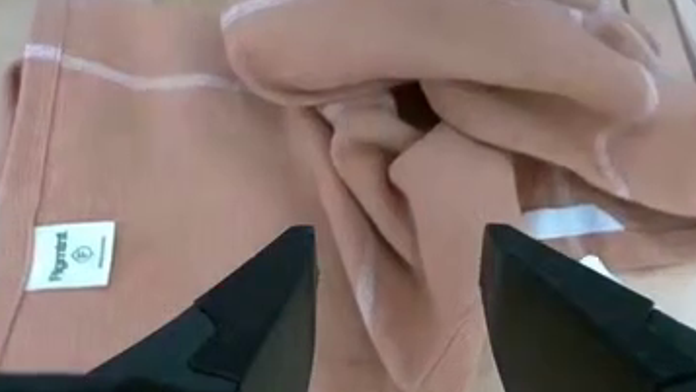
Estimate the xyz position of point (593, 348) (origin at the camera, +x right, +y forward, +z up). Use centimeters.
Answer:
(2.6, 6.9, -1.6)

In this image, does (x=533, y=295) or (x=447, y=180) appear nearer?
(x=533, y=295)

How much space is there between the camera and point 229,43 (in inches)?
10.29

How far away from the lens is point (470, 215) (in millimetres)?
242

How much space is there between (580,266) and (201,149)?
0.737ft

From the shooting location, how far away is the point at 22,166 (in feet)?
0.883

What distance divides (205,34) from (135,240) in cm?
13.0

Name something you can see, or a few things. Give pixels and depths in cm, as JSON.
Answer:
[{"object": "towel", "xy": [435, 121], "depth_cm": 26.6}]

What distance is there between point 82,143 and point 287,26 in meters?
0.110

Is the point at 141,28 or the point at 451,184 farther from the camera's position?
the point at 141,28

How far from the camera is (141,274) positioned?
0.817 ft

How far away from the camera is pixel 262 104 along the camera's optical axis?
1.013 ft

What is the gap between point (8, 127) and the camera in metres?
0.280

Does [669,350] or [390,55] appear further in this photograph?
[390,55]

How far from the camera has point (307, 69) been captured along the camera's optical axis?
0.251 meters

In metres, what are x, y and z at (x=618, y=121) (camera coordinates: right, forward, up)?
(0.109, 0.257, 0.030)

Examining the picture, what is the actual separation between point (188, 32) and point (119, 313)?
0.161 meters

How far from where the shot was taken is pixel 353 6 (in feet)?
0.804
